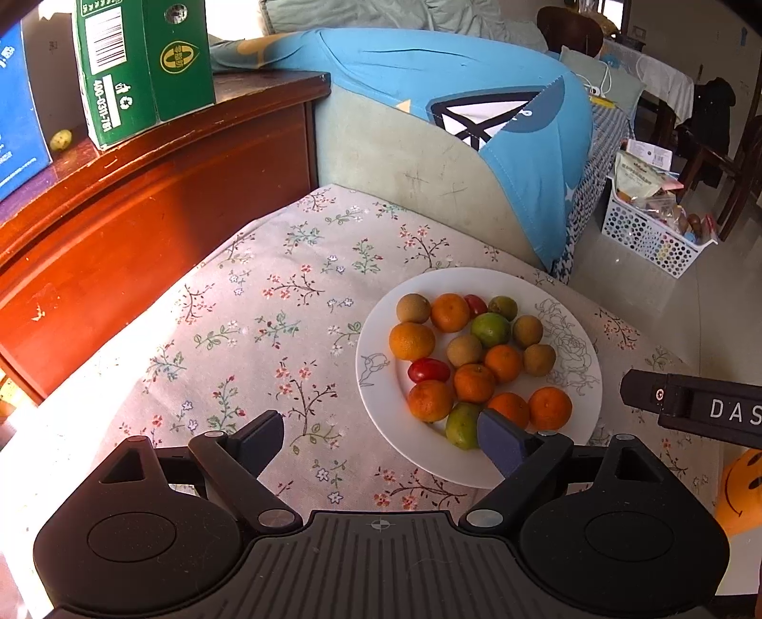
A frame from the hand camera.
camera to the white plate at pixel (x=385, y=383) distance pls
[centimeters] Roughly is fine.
26 cm or so.

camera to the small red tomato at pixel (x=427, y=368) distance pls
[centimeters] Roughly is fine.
26 cm or so.

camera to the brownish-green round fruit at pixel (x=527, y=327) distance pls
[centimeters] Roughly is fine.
27 cm or so.

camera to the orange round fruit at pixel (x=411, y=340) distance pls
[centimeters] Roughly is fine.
26 cm or so.

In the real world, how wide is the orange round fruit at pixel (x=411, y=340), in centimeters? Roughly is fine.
Somewhere near 3 cm.

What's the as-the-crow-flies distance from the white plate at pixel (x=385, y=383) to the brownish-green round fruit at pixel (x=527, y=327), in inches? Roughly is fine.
Looks like 5 in.

